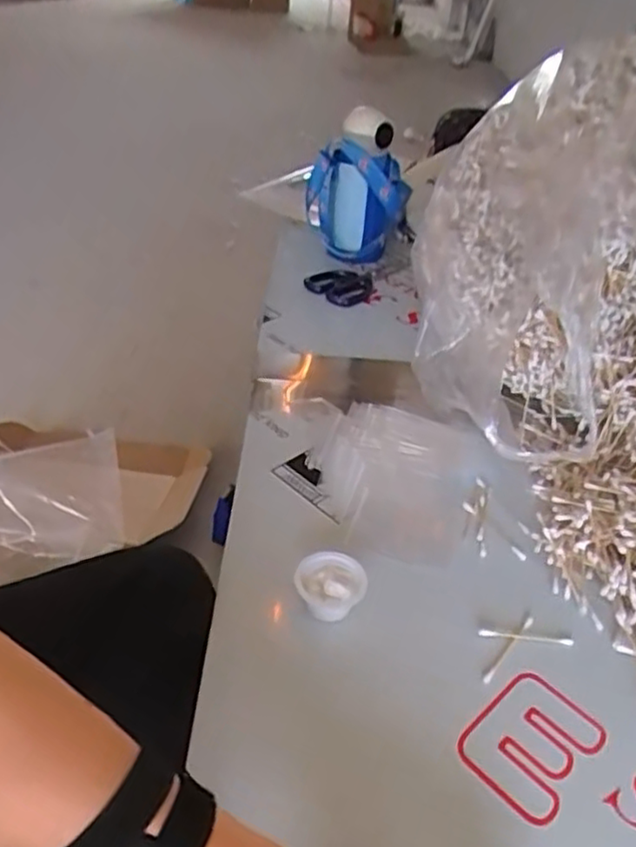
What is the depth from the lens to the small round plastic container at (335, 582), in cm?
52.4
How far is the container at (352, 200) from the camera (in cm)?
103.2
